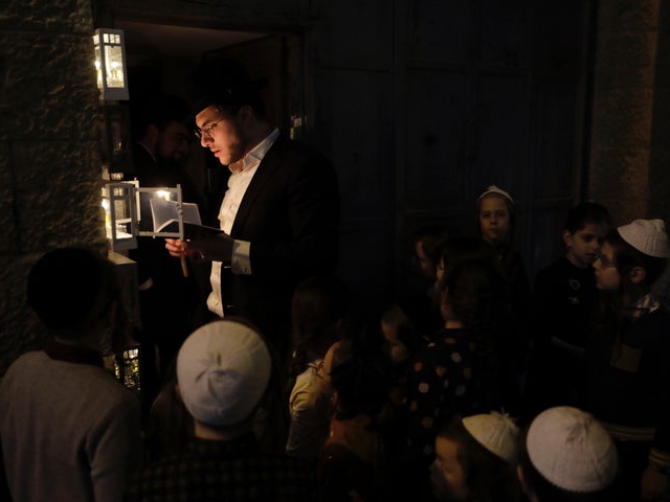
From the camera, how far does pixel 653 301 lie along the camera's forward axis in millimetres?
2663

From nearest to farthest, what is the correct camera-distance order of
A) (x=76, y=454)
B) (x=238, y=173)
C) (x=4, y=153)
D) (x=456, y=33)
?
(x=76, y=454) → (x=4, y=153) → (x=238, y=173) → (x=456, y=33)

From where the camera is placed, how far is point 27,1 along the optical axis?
2487 millimetres

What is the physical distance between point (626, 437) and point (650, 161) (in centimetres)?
235

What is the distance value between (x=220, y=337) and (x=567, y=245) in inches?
95.3

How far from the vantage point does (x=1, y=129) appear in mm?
2486

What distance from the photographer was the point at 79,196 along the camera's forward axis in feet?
8.71

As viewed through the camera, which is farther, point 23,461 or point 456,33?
point 456,33

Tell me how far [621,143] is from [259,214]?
9.17ft

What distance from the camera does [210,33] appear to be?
3850 millimetres

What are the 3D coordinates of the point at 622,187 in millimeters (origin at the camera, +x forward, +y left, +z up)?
(4534, -1893, 417)

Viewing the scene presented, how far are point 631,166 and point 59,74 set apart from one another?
3.52m

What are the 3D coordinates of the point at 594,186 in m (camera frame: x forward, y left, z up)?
(4.64, -1.75, 0.43)

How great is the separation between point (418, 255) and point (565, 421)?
1.80 m

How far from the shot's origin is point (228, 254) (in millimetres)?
2768

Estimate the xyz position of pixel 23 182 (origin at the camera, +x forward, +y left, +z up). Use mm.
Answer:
(2552, 1146, 252)

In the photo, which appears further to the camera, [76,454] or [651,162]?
[651,162]

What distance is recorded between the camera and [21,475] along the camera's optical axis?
1802 millimetres

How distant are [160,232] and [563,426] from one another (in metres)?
1.59

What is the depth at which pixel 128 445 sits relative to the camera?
67.8 inches

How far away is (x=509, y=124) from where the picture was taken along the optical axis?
13.9 feet

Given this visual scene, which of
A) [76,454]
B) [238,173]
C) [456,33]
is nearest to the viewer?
[76,454]

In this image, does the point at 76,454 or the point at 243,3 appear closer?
the point at 76,454
